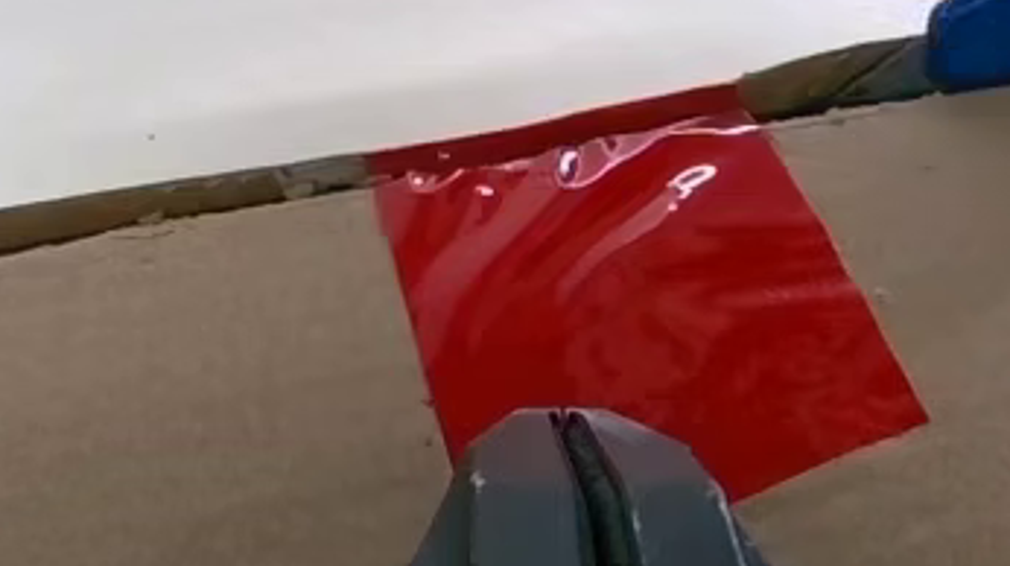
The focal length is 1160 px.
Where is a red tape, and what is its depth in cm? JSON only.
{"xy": [643, 287], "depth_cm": 12.2}
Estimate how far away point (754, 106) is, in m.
0.149
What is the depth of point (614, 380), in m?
0.115
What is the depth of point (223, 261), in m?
0.124
